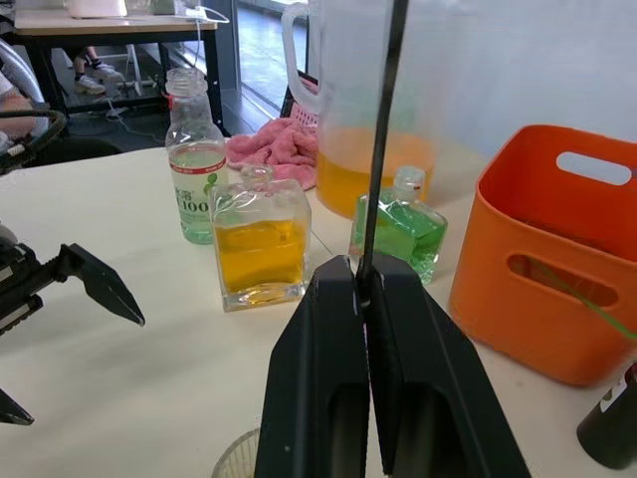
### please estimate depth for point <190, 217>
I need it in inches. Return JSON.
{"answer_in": 18.2}

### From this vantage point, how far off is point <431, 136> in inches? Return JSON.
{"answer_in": 19.5}

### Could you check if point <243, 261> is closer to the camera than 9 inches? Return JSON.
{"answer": false}

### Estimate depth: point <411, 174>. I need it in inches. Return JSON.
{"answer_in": 15.7}

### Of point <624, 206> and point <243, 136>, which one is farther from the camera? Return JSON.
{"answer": "point <243, 136>"}

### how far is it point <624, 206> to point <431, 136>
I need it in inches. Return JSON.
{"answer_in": 9.4}

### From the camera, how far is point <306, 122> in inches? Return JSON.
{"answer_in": 26.7}

